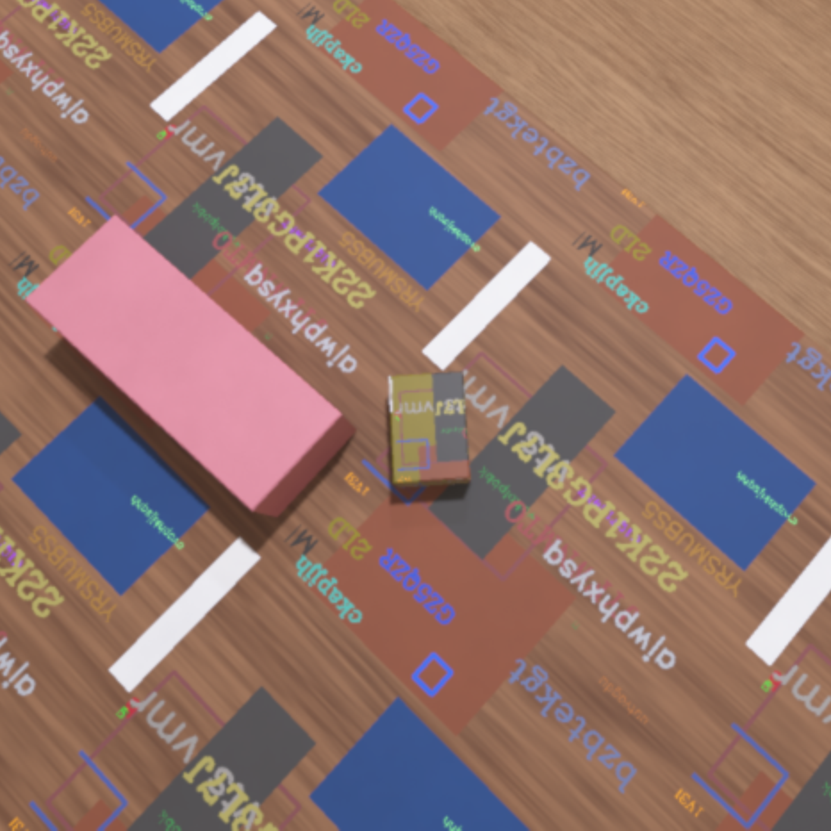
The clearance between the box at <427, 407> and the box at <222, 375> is 0.8 in.
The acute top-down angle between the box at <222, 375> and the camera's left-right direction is 42°.
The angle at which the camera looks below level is 77°.
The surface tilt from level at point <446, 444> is 0°.
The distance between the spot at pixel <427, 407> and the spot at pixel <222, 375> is 3.9 in.
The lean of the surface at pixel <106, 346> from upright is 90°.
